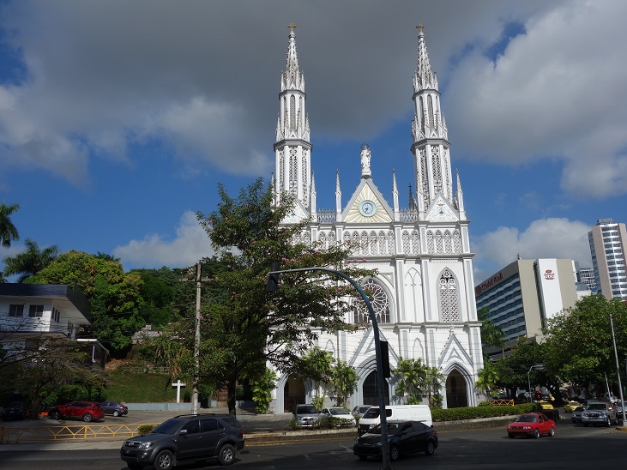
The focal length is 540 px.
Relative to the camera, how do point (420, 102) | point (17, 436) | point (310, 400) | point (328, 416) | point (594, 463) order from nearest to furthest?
point (594, 463) < point (17, 436) < point (328, 416) < point (310, 400) < point (420, 102)

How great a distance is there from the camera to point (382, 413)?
12.4m

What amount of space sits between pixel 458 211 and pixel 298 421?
28278 mm

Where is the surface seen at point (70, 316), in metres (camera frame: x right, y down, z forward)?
(-20.71, 6.99, 46.32)

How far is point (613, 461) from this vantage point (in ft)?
51.5

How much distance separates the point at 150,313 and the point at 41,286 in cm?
1999

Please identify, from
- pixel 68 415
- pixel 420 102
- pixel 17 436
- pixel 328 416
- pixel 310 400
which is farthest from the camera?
pixel 420 102

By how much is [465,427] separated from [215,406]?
971 inches

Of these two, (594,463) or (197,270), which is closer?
(594,463)

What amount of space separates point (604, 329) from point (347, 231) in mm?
22020

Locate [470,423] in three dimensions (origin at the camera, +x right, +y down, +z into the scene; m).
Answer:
(9.32, 11.18, 31.67)

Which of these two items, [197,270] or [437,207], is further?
[437,207]

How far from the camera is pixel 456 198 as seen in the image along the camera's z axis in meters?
49.6

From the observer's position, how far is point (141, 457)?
550 inches

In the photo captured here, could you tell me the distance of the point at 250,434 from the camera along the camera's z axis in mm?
22910

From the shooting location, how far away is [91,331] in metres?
51.0

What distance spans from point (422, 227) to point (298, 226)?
24.9 meters

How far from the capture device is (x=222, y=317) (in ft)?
80.5

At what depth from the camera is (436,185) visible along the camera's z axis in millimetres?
50190

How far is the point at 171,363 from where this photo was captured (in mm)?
46382

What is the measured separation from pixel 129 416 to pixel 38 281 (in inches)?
819

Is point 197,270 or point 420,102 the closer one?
point 197,270

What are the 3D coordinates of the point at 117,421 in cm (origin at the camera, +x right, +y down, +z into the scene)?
(-1237, 1176, 3413)
